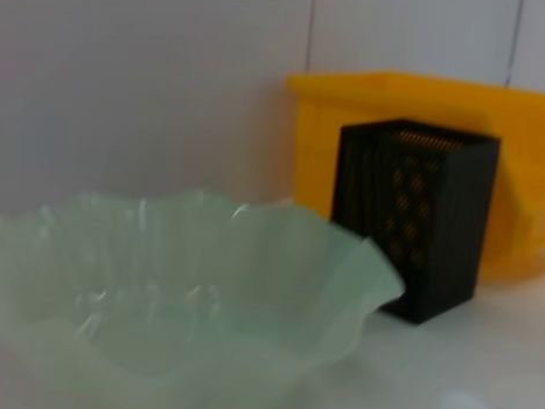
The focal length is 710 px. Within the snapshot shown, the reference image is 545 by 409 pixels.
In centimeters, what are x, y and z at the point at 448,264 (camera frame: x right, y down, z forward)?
(10.6, 3.6, 43.7)

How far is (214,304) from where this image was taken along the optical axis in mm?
428

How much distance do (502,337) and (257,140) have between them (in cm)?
28.1

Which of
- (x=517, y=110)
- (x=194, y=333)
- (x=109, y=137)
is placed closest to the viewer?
(x=194, y=333)

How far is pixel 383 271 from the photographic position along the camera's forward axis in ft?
1.204

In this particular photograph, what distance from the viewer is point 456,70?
86.0 centimetres

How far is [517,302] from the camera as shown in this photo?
486 millimetres

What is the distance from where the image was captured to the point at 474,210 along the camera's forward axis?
440 mm

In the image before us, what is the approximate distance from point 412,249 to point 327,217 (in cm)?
19.0

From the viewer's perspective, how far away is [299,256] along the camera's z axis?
42.1 centimetres

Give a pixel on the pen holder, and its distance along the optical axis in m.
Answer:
(416, 215), 0.418 m

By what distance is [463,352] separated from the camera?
40.9 cm

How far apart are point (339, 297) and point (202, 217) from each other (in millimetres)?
113

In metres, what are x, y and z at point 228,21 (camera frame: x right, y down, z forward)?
(-0.036, -0.147, 0.570)

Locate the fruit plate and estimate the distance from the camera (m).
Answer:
[172, 298], 0.430 m

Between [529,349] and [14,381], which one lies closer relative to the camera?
[14,381]

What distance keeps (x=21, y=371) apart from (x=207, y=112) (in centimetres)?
28.5

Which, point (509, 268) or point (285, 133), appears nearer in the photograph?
point (509, 268)

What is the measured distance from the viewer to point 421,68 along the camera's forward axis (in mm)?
801
